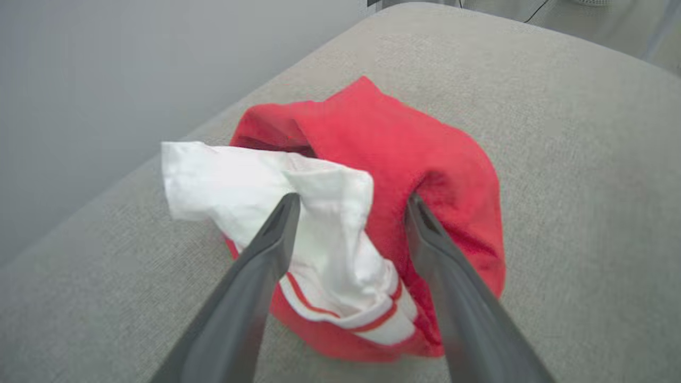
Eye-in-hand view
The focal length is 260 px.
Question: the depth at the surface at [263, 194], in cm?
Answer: 13.1 centimeters

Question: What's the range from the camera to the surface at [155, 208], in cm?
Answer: 21.4 centimeters

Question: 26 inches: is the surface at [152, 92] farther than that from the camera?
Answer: no

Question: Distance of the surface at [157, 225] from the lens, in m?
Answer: 0.203 meters

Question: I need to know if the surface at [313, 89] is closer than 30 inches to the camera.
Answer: yes

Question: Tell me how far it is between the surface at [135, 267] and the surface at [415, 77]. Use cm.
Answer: 33.9 centimeters

